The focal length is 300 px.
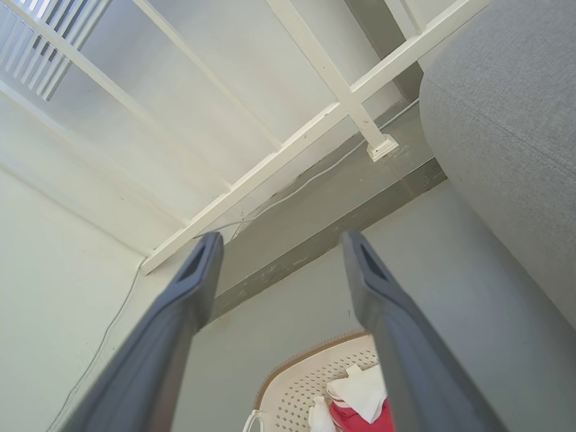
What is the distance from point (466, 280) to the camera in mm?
542

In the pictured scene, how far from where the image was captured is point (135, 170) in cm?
104.5

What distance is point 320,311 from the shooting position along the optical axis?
0.711 m

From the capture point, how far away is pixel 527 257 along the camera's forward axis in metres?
0.324

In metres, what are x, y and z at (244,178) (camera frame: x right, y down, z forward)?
(-0.123, -0.108, 0.846)

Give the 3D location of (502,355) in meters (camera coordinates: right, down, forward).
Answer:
(0.310, 0.203, 0.443)

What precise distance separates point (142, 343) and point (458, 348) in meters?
0.547

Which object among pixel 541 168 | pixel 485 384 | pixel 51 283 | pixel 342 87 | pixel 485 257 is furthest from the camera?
pixel 51 283

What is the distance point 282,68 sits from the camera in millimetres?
885

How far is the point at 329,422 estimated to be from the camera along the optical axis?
19.24 inches

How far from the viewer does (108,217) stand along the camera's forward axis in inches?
36.85

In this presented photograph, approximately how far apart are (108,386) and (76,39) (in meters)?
0.844

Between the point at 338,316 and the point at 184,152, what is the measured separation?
564 millimetres

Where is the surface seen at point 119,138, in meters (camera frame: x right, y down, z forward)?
(-0.569, -0.261, 0.977)

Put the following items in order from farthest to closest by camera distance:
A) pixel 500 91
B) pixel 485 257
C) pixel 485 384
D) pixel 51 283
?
1. pixel 51 283
2. pixel 485 257
3. pixel 485 384
4. pixel 500 91

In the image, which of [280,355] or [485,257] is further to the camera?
[280,355]

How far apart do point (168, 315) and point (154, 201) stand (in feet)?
2.841

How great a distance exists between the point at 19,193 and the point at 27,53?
1.250ft

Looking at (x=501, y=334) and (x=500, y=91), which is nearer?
(x=500, y=91)

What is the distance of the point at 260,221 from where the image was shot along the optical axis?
3.369ft

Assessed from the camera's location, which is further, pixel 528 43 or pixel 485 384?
pixel 485 384

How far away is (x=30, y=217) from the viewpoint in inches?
32.09

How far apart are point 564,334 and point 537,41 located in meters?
0.375
